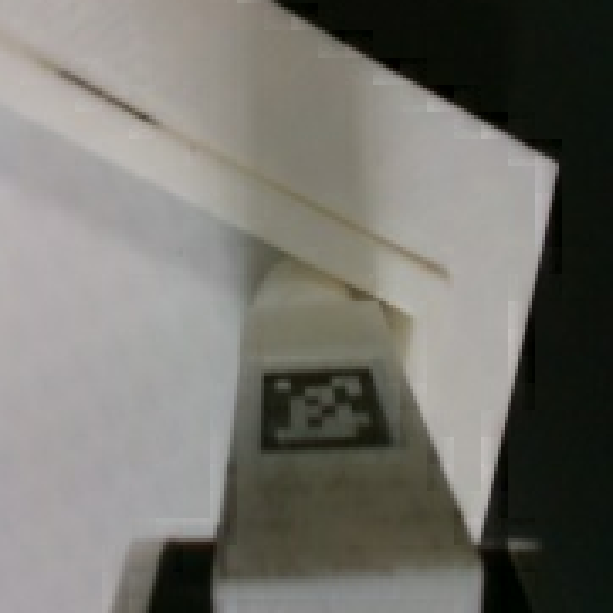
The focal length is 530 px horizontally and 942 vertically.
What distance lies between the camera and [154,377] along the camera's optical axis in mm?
147

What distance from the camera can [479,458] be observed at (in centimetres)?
13.2

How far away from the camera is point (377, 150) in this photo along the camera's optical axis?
0.394ft

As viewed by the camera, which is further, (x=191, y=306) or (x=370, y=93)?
(x=191, y=306)

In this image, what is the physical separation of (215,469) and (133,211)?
0.152ft

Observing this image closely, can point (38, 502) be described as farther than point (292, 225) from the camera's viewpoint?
Yes

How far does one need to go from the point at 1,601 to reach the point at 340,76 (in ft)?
0.41

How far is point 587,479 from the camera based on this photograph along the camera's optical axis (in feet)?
0.55

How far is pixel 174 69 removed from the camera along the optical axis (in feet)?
0.37

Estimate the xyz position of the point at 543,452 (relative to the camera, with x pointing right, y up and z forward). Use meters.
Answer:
(0.071, -0.025, 0.164)

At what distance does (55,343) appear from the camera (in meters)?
0.14

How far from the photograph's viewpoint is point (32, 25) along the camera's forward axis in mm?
110

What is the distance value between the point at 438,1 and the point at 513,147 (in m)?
0.03

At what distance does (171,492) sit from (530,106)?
0.12 m

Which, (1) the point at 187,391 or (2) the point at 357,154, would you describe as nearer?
(2) the point at 357,154

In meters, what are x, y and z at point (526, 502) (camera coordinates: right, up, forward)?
(0.067, -0.034, 0.165)

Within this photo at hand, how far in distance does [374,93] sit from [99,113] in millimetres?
59

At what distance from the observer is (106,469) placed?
0.15 meters

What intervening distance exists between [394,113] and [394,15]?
29mm

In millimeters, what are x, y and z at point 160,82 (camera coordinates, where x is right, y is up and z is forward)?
(-31, 27, 113)

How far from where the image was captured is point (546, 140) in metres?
0.15
